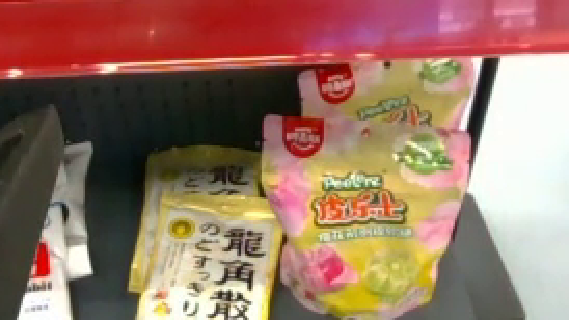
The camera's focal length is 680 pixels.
Operator: How far is the surface at (63,63) from me, looking through this camera in cm?
Robot: 31.5 centimetres
Operator: Compute the depth of the surface at (266,34) in camera coordinates. Answer in cm.
Robot: 32.1 centimetres
Operator: Camera-to-surface at (92,13) range in cm?
Robot: 30.8 centimetres
Operator: What's the z-distance of the surface at (217,61) from the camera in cm?
Robot: 32.3 centimetres
Operator: Camera distance of the surface at (374,271) in cm?
Robot: 63.4 centimetres
Operator: So which is further, the surface at (484,300) or the surface at (399,9)?
Robot: The surface at (484,300)
Operator: Measure the straight-line distance from the surface at (92,13) to the surface at (484,300). Answer in cm.
Robot: 113.0 centimetres
